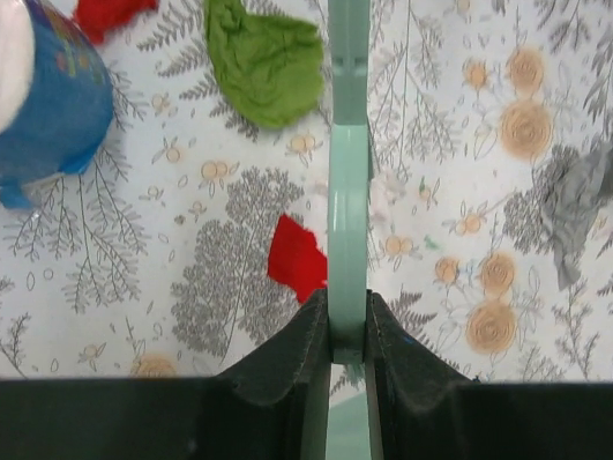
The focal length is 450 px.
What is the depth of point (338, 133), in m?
0.115
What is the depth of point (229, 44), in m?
0.267
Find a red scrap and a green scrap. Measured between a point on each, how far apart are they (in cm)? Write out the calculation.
Red scrap: at (296, 265), depth: about 30.5 cm
Green scrap: at (264, 57), depth: about 27.7 cm
Difference in the image plane: about 13.0 cm
Depth difference = 30.5 - 27.7 = 2.8 cm
Total distance = sqrt(difference in the image plane^2 + depth difference^2) = sqrt(13.0^2 + 2.8^2) = 13.3 cm
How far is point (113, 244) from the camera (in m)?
0.286
